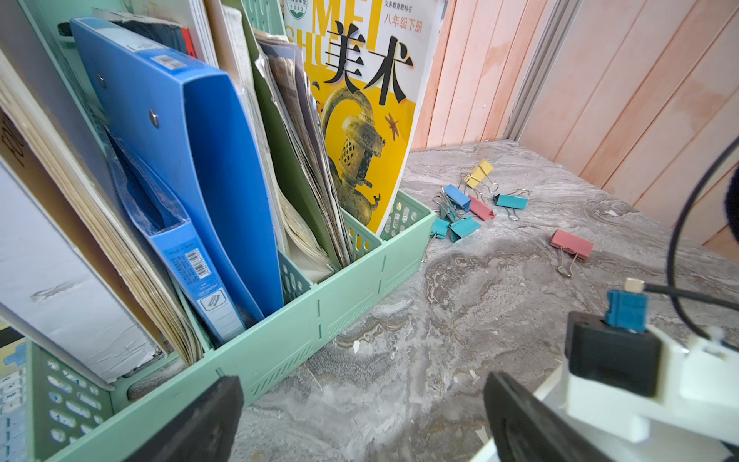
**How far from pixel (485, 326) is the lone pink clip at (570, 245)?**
Somewhere around 8.6 inches.

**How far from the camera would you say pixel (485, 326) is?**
I'd say 11.5 inches.

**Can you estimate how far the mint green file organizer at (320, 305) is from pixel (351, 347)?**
approx 2.8 inches

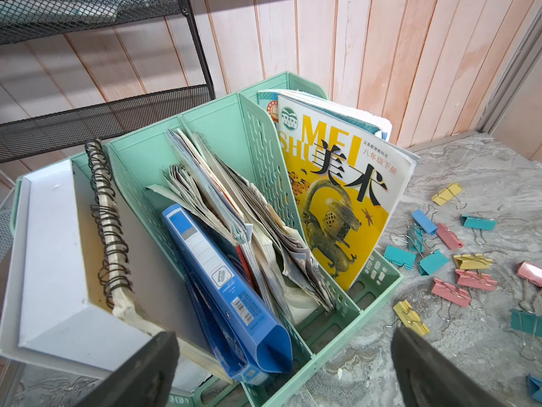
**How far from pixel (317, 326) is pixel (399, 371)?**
Somewhere around 11.5 inches.

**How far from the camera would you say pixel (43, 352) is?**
I'd say 5.7 inches.

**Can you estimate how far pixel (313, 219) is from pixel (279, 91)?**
approx 7.5 inches

